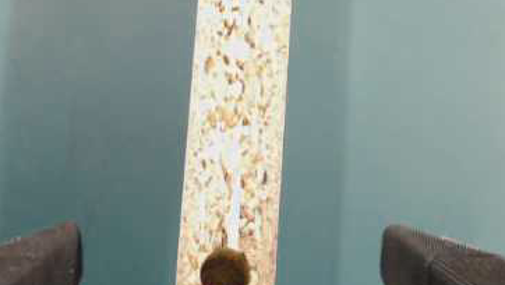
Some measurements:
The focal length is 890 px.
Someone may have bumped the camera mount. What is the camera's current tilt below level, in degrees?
75
